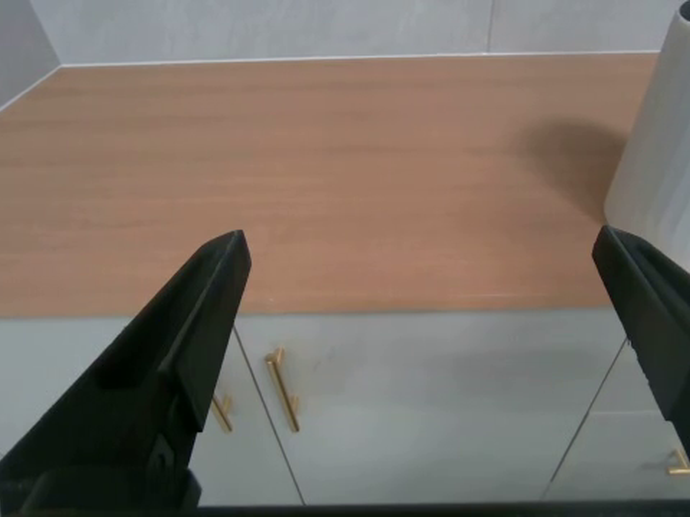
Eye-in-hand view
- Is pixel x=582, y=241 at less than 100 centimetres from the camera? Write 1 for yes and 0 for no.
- 1
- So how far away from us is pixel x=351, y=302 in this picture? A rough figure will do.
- 43 centimetres
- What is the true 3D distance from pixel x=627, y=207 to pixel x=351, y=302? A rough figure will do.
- 29 centimetres
